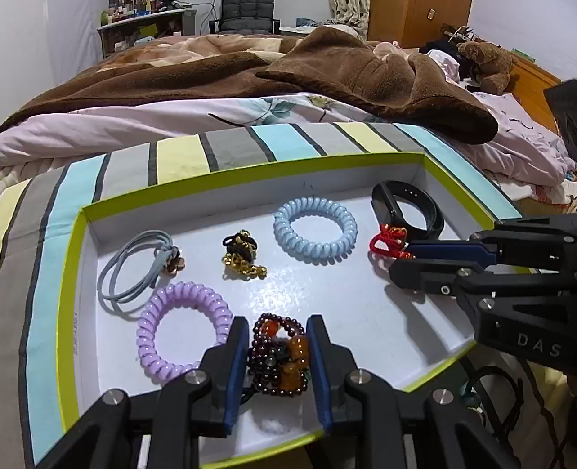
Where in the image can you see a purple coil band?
(183, 331)

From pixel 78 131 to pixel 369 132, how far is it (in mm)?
458

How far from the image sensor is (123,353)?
113 millimetres

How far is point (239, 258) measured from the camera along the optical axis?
5.95 inches

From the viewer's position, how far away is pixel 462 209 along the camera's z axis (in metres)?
0.20

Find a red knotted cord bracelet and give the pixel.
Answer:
[387,241]

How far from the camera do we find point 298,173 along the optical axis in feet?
0.63

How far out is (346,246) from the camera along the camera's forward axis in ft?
0.56

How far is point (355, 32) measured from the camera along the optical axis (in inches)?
71.74

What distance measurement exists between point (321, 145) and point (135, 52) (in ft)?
2.82

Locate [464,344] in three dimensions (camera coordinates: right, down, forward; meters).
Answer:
(0.110, 0.065, 0.135)

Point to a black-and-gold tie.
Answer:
(241,254)

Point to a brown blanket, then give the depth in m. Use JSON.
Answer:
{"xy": [279, 70], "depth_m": 0.528}

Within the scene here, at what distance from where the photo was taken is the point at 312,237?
0.18 metres

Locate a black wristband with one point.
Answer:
(408,209)

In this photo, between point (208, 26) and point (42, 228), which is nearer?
point (42, 228)

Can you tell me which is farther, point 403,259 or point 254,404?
point 403,259

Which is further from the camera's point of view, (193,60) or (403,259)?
(193,60)

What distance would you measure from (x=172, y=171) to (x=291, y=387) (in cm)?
18.7

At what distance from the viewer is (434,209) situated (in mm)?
196

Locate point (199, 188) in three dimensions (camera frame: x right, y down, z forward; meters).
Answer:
(-0.056, -0.030, 0.169)

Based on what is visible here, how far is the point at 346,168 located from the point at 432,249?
9.1 cm

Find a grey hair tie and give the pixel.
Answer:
(136, 268)
